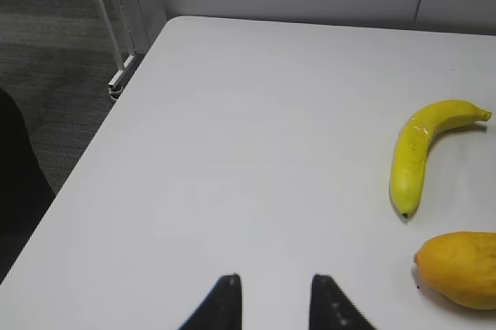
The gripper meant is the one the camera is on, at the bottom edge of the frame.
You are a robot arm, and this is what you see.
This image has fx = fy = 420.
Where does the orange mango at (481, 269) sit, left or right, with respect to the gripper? Right.
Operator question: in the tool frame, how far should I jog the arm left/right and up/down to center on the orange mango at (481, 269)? Right by 14.7 centimetres / down by 8.1 centimetres.
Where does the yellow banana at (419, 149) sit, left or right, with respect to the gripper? Right.
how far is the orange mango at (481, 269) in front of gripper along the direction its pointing 15.9 centimetres.
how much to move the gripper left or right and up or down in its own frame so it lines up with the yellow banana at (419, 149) Right by 14.0 centimetres / down by 3.0 centimetres.
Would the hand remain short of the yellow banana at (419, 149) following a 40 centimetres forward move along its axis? No.
